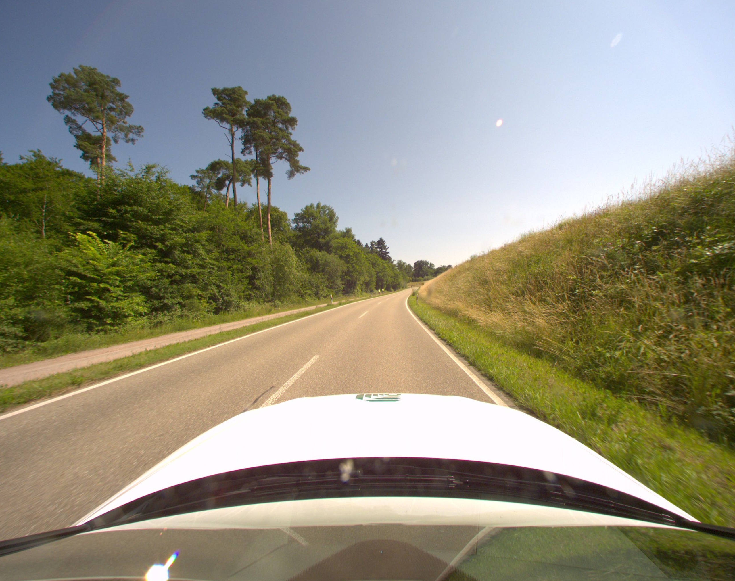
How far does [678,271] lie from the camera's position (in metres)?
5.68

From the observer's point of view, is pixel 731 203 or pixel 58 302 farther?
pixel 58 302

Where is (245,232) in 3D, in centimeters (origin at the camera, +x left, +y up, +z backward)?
(1080, 512, -2498)

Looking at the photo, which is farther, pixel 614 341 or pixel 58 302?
pixel 58 302

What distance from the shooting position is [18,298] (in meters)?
11.2

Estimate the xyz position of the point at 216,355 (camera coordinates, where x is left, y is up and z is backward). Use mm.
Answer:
(3459, -1476, -6502)

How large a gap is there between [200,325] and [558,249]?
19.5 meters

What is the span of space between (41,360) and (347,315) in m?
11.7

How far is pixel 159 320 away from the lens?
15947 mm

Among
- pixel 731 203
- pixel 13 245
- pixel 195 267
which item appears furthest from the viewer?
pixel 195 267

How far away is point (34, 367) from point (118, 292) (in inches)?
242

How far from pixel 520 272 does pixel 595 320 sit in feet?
28.0

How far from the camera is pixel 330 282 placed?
50.8 m

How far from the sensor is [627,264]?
6987 millimetres

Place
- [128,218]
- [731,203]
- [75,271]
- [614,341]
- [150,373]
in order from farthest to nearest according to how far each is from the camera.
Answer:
1. [128,218]
2. [75,271]
3. [731,203]
4. [150,373]
5. [614,341]

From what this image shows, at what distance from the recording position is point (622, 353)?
4486 mm

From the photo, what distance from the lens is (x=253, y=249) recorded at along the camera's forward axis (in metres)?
23.7

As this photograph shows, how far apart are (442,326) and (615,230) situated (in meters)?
5.85

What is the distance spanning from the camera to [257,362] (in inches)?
232

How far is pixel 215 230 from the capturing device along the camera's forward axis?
2398cm

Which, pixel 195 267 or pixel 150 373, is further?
pixel 195 267

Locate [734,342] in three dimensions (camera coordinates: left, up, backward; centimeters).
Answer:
(-495, -69, -363)

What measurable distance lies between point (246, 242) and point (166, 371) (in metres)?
23.5
